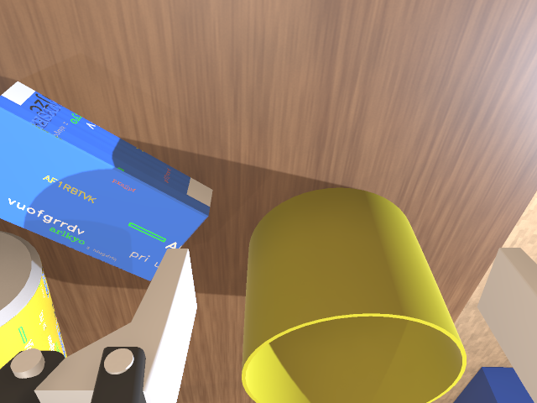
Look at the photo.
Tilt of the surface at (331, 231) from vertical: 1°
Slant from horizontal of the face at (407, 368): 90°
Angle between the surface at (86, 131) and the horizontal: 90°
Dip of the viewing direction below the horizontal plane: 50°
